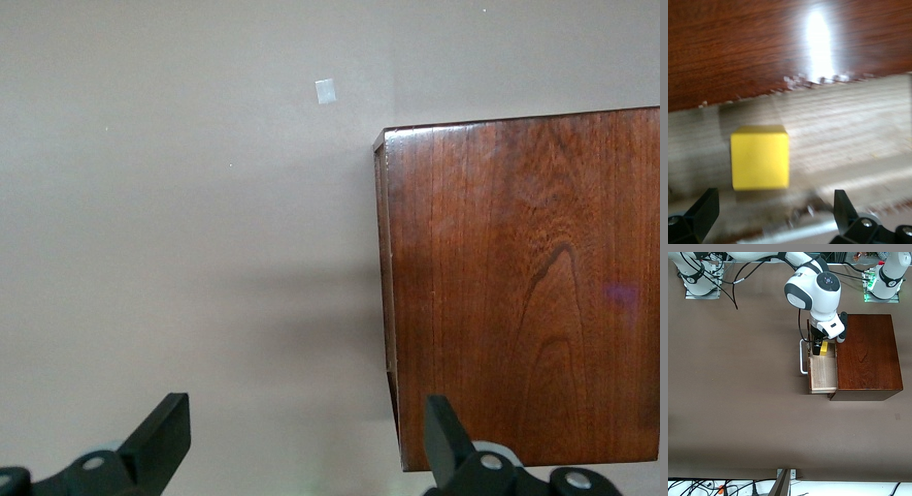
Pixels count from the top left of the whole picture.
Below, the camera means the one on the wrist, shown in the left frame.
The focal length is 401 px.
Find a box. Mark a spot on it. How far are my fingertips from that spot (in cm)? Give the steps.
Where the fingertips would meet: pixel (308, 403), depth ≈ 16.4 cm
Box: pixel (526, 280), depth ≈ 36.4 cm
Forward = object depth - fingertip depth = 36.4 - 16.4 = 20.0 cm
Right of the fingertips ≈ 18.7 cm
Down from the fingertips ≈ -3.7 cm
Distance = √(forward² + right² + down²) = √(20.0² + 18.7² + (-3.7)²) = 27.6 cm
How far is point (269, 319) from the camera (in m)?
0.60
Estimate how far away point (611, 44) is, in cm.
51.2
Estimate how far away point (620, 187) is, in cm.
34.6
